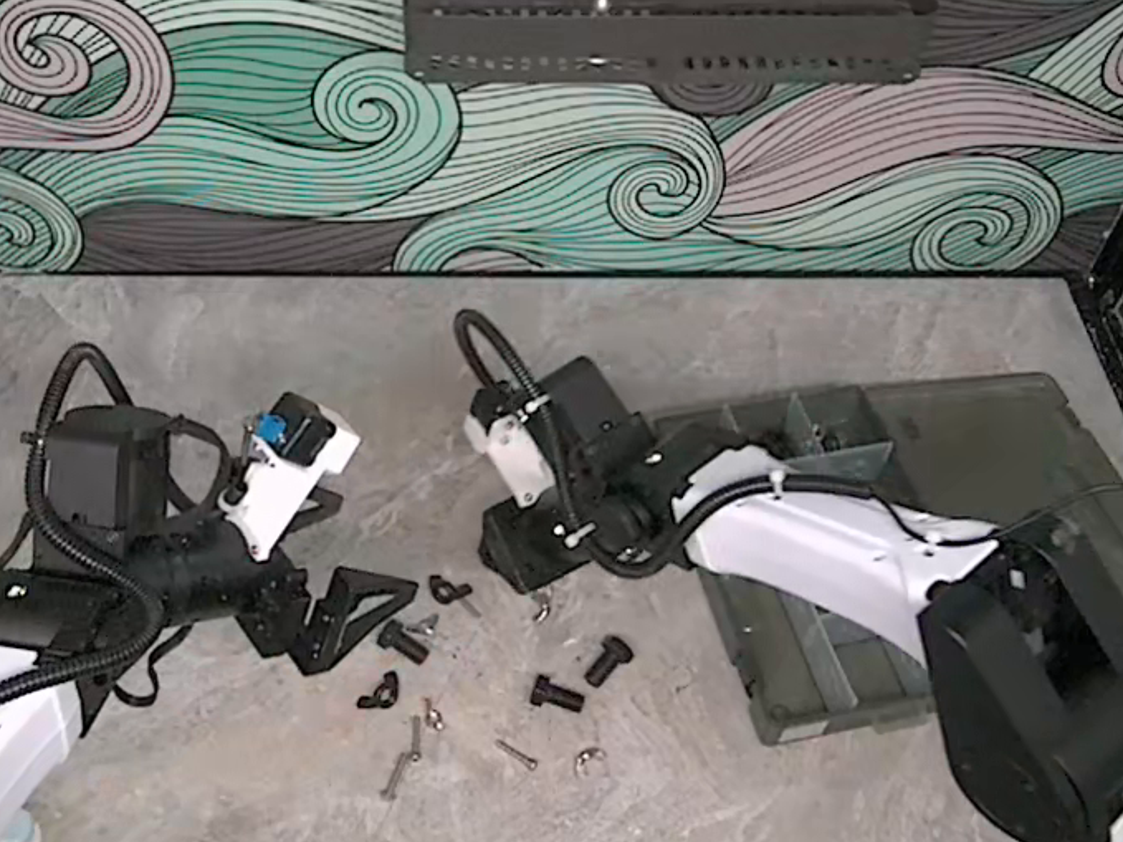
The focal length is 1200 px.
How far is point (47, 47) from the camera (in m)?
1.074
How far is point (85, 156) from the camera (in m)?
1.161
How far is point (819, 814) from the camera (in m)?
0.884
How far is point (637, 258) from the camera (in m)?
1.279
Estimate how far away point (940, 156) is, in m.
1.174
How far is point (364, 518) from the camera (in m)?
1.053
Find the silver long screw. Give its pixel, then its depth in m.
(417, 723), 0.929 m
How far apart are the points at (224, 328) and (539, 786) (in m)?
0.553
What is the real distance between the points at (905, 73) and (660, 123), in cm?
27.8
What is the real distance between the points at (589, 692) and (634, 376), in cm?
31.9
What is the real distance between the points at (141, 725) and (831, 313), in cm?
75.5
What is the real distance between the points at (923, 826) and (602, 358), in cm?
50.1
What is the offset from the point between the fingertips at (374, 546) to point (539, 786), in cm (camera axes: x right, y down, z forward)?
11.3, 19.5, 11.1
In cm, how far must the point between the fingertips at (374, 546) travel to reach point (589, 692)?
25.8
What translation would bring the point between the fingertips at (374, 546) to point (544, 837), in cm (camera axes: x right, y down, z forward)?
11.6, 22.3, 8.5
